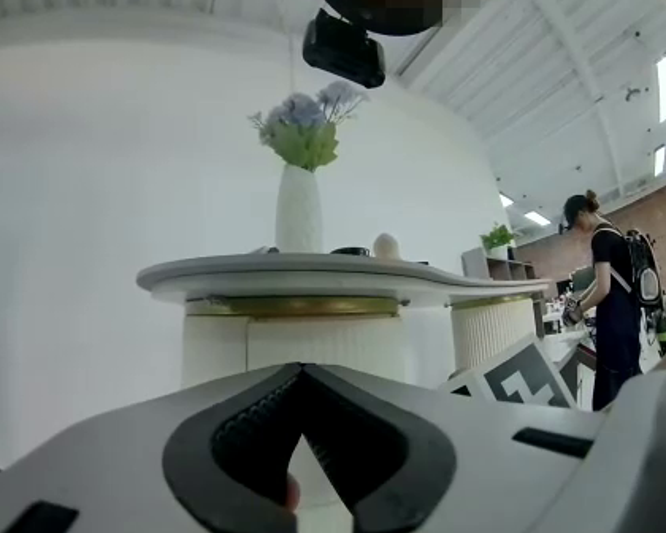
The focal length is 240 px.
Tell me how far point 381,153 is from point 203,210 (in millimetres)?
1001

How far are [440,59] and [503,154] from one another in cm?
217.1

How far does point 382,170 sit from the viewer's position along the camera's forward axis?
122.5cm

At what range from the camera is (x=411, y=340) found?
108.1 cm

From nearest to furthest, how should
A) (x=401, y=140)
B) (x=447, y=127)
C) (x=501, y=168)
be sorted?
1. (x=401, y=140)
2. (x=447, y=127)
3. (x=501, y=168)

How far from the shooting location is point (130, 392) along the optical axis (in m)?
0.52

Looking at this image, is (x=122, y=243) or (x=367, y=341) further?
(x=122, y=243)

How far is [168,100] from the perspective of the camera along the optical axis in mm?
742

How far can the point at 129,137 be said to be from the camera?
640 millimetres

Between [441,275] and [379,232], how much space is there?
799mm

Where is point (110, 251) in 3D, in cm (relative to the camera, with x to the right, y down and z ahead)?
(-68.9, -3.3, 56.1)

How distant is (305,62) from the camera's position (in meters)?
1.21

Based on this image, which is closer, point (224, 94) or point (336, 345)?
point (336, 345)

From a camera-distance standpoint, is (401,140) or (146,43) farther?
(401,140)

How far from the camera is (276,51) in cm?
112.5

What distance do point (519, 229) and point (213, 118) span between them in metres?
7.74

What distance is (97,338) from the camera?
499mm

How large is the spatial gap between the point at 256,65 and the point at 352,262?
56.07 inches

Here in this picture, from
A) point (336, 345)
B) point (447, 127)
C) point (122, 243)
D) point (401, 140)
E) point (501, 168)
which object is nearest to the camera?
point (336, 345)

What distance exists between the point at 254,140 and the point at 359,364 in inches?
37.94

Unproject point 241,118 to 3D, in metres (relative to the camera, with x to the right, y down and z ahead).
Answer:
(-0.395, -0.659, 0.893)

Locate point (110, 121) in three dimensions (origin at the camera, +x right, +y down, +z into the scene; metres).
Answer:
(-0.871, -0.566, 0.605)

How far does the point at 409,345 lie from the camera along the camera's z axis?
1070 millimetres
